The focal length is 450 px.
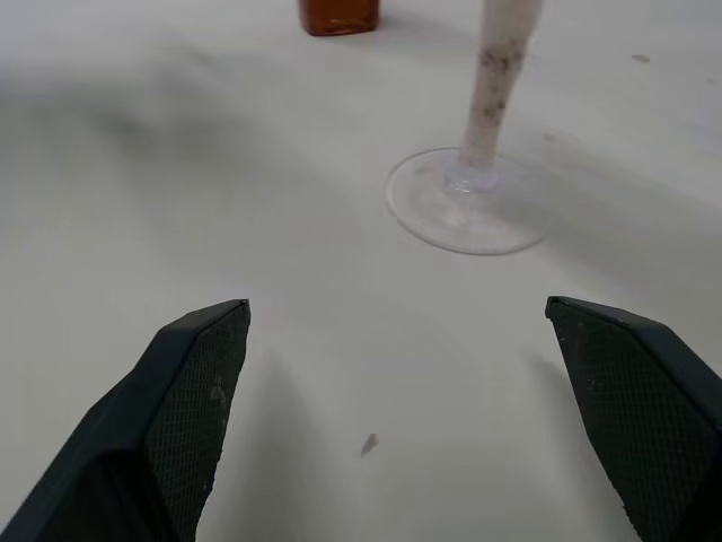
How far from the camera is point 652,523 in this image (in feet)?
0.219

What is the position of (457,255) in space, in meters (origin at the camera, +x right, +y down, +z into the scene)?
(0.039, -0.005, 0.170)

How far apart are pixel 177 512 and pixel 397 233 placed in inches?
5.22

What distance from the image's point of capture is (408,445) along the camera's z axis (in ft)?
0.373

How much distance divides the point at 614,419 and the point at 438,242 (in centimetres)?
10.6

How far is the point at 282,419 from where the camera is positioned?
0.119 m

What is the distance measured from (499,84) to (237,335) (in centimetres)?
12.3

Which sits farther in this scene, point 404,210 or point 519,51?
point 404,210

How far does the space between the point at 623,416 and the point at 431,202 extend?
0.130 meters

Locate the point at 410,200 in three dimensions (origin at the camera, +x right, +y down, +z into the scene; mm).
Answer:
(24, -30, 194)

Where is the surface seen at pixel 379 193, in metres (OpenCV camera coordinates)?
(0.011, -0.034, 0.197)

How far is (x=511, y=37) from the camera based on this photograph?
13.7cm

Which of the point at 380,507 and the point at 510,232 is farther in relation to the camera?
the point at 510,232

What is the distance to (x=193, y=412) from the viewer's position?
7.0cm

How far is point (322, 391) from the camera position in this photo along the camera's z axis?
0.413 ft

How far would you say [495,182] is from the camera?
202 mm

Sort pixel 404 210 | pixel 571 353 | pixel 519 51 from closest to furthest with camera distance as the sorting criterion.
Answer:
pixel 571 353 → pixel 519 51 → pixel 404 210

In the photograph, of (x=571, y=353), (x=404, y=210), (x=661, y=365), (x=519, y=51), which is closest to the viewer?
(x=661, y=365)

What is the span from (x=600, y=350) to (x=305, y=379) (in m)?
0.077

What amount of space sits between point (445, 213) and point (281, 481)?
4.84 inches

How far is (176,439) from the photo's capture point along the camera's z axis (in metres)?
0.064

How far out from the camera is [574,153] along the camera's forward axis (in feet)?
0.708
